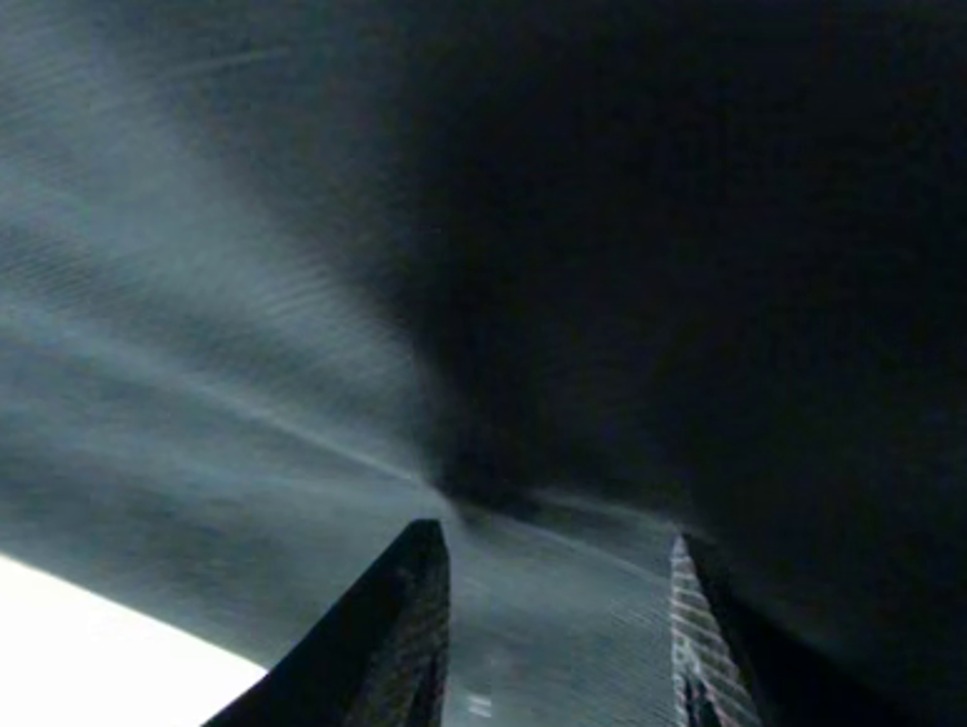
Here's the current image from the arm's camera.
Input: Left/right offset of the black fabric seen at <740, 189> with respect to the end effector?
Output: 1.6 cm right
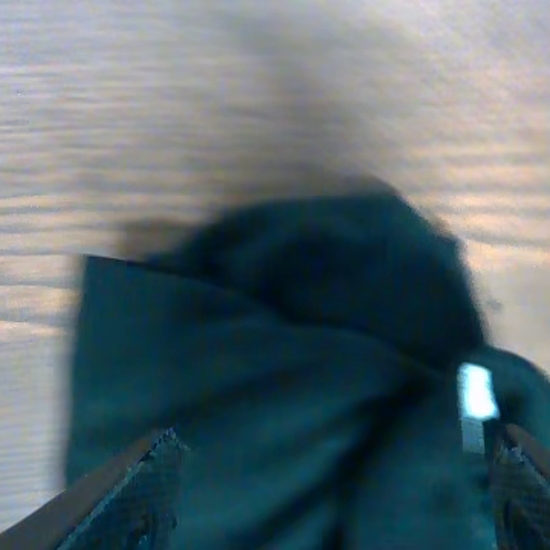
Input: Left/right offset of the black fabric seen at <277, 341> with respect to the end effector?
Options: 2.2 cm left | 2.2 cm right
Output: 2.2 cm left
